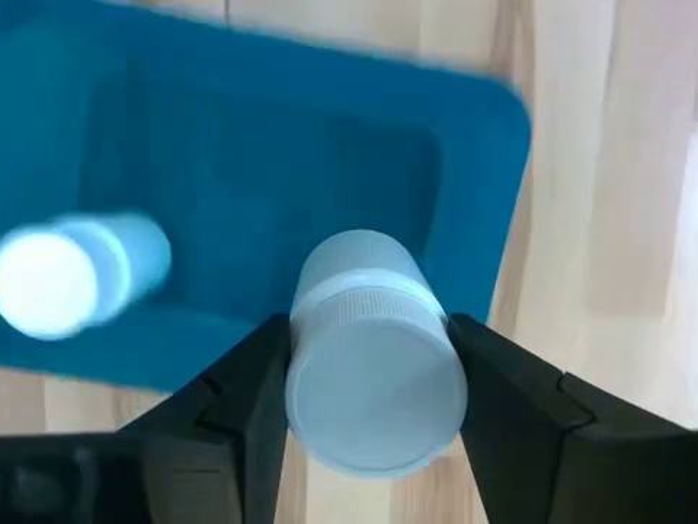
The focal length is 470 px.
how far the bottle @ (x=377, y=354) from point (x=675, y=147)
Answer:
About 224 mm apart.
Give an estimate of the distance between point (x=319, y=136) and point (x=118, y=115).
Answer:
Best guess: 91 mm.
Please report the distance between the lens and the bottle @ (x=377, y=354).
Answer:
It's 86 mm away.
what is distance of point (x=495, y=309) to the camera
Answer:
That's 239 mm.
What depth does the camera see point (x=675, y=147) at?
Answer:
Close to 233 mm.
